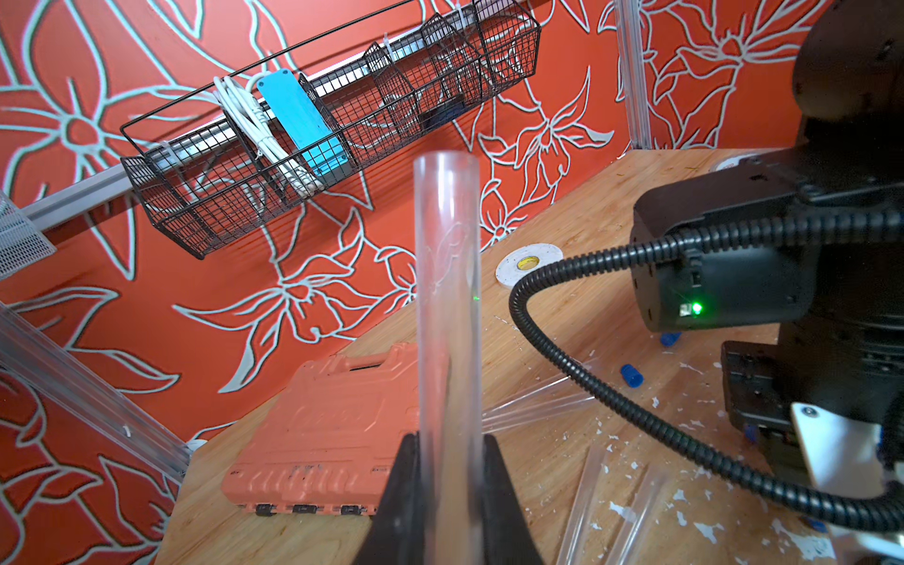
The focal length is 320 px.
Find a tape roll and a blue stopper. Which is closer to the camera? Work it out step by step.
Tape roll: pixel (525, 260), depth ≈ 58.5 cm
Blue stopper: pixel (632, 375), depth ≈ 32.7 cm
Compare the depths: 32.7 < 58.5
Answer: blue stopper
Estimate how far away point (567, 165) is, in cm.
78.1
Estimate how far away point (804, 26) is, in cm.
51.9
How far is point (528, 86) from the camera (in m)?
0.678
